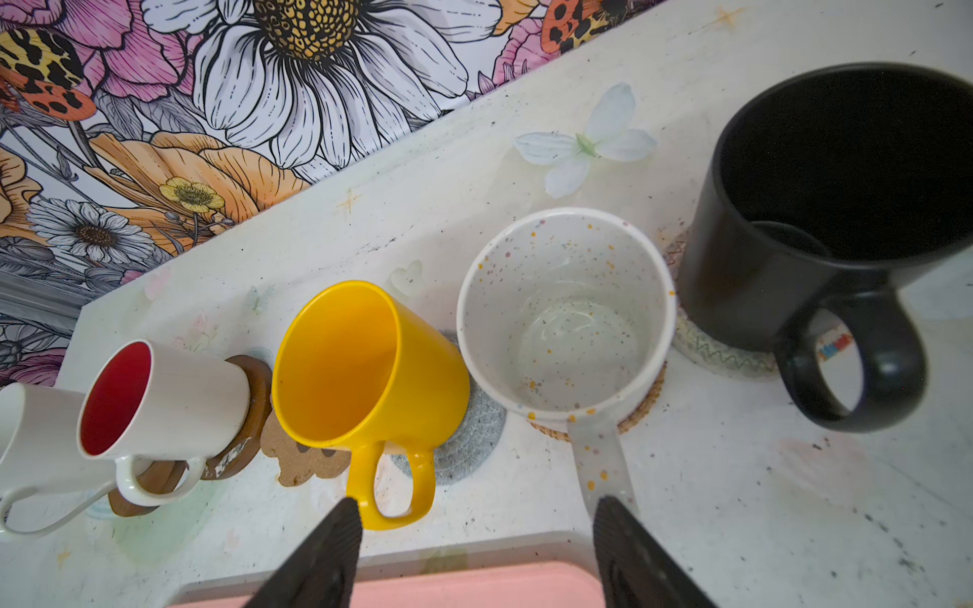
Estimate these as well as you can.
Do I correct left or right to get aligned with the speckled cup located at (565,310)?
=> right
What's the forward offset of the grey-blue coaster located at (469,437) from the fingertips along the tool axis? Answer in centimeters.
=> 11.6
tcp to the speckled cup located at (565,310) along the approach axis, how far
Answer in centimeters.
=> 14.6
